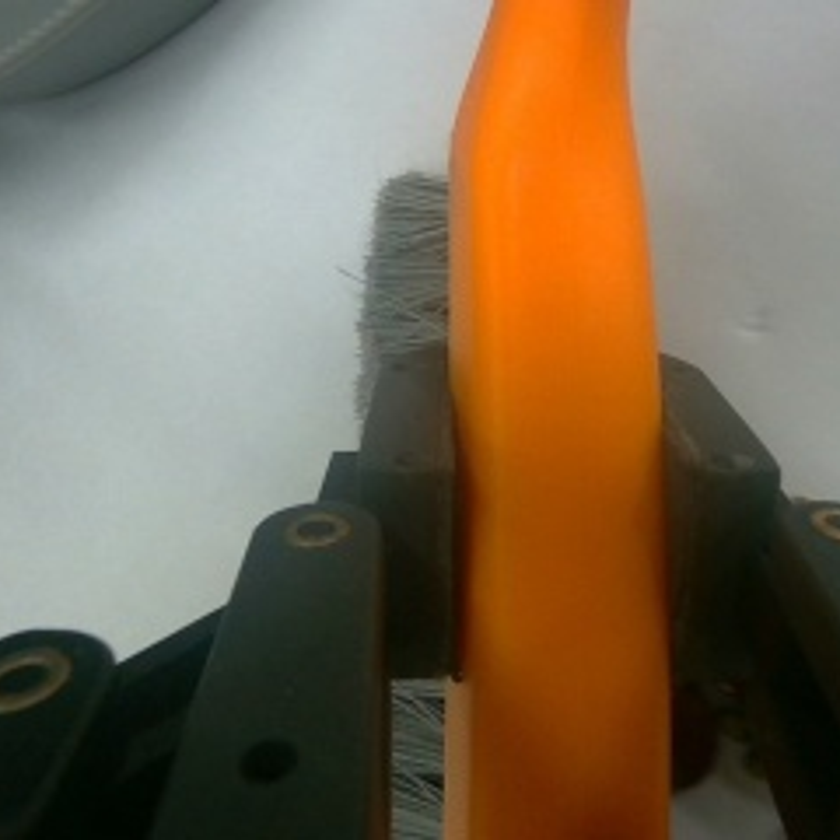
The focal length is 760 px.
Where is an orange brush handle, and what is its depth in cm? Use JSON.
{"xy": [558, 701], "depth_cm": 7.5}
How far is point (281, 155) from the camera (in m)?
0.163
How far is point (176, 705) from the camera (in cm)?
6.6
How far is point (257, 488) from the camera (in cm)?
15.2
